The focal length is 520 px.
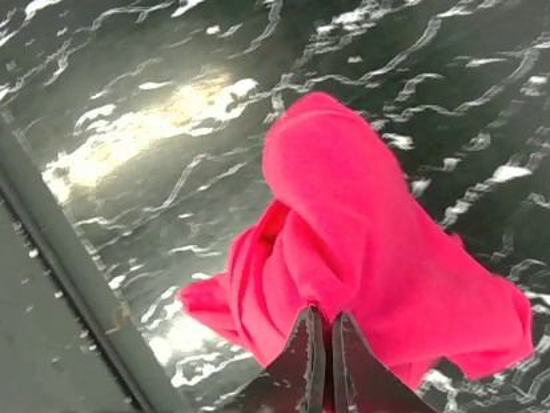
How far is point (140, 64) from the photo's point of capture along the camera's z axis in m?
0.48

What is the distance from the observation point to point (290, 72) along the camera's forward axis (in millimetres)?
470

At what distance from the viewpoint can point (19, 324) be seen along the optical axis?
0.49 m

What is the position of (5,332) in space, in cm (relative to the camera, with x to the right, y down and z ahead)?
(-24.2, 11.5, 49.0)

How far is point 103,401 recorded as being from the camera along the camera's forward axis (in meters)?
0.48

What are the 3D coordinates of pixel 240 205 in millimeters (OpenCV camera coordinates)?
(-30, 0, 473)

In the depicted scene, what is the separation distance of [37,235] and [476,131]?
1.320 feet

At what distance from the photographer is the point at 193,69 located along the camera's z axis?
1.573 ft

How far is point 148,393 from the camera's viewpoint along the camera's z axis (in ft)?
1.58

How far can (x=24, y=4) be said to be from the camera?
0.50 metres

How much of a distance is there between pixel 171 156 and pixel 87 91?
0.09 meters

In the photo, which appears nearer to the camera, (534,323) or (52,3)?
(534,323)

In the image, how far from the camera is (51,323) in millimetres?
488

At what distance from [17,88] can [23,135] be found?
0.134ft

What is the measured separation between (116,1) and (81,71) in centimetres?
6.8

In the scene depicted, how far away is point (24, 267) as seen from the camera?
0.49m

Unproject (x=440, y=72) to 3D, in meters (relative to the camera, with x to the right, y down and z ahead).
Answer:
(0.146, -0.118, 0.456)

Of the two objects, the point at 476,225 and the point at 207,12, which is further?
the point at 207,12

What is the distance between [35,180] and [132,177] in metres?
0.09

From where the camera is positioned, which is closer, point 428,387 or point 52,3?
point 428,387
